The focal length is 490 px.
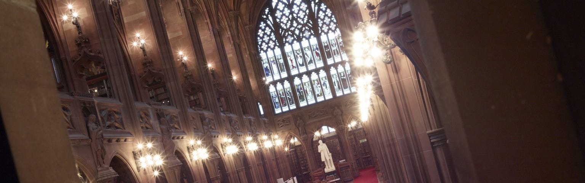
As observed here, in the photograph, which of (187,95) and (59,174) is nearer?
(59,174)

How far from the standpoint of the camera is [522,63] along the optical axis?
1634 millimetres

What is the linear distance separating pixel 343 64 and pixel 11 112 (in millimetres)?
29940

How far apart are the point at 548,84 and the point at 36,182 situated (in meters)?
1.66

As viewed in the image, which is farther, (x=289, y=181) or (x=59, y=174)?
(x=289, y=181)

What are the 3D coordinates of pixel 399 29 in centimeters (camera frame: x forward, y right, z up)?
(402, 87, 50)

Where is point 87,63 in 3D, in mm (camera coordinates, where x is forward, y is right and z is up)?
(11711, -4883, 668)

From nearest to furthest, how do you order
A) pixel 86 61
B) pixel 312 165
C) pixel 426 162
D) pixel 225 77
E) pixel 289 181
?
pixel 426 162 < pixel 86 61 < pixel 289 181 < pixel 225 77 < pixel 312 165

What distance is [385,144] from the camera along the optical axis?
1360cm

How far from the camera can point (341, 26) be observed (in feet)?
89.6

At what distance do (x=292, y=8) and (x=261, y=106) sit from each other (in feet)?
23.0

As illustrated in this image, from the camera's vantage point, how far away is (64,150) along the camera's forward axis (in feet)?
5.23

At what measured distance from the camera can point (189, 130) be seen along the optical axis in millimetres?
14820

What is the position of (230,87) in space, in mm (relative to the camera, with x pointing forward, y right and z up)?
(22125, -2772, 180)

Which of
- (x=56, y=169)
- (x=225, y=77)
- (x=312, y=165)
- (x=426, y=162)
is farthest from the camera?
(x=312, y=165)

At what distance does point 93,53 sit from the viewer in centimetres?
1155

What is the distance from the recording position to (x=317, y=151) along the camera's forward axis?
3212cm

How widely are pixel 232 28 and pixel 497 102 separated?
26.8m

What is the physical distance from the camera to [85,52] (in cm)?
1146

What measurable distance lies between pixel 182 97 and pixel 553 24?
1428 centimetres

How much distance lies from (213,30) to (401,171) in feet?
45.1

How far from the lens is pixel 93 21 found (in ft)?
38.3

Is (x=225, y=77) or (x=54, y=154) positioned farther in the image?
(x=225, y=77)
